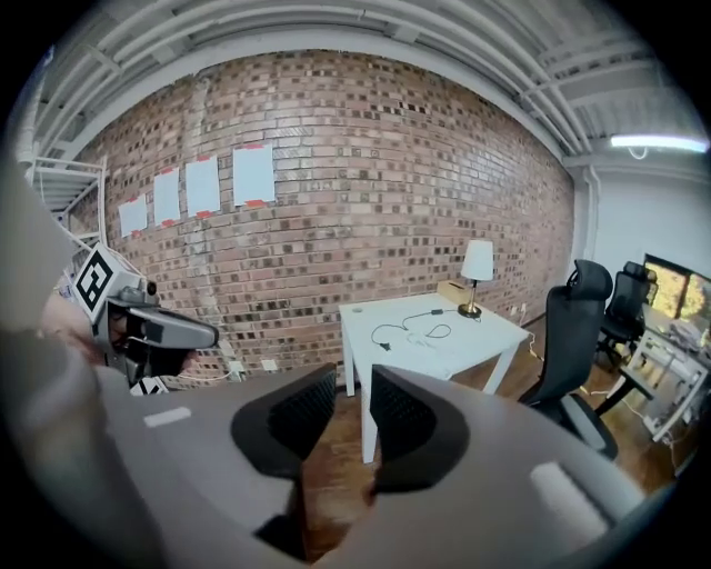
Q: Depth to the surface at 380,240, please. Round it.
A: It's roughly 0.90 metres from the lens.
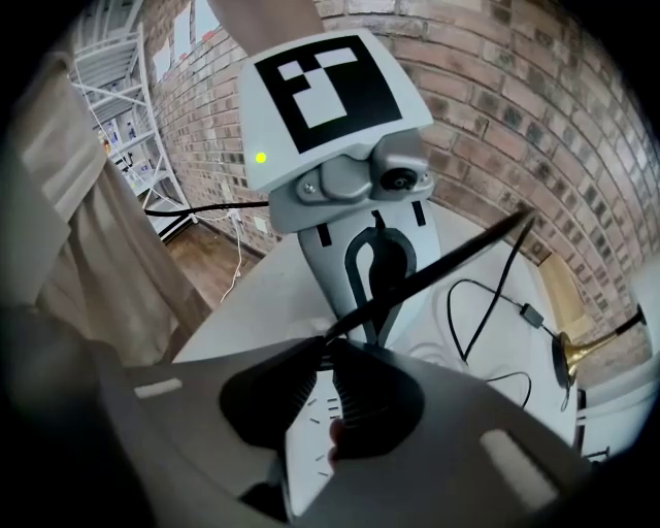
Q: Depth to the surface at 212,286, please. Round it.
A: It's roughly 1.01 metres from the lens.
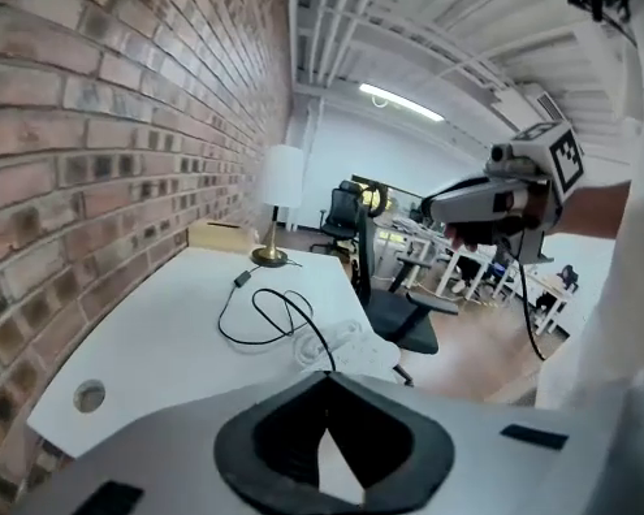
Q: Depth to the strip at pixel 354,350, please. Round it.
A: It's roughly 0.36 metres from the lens.
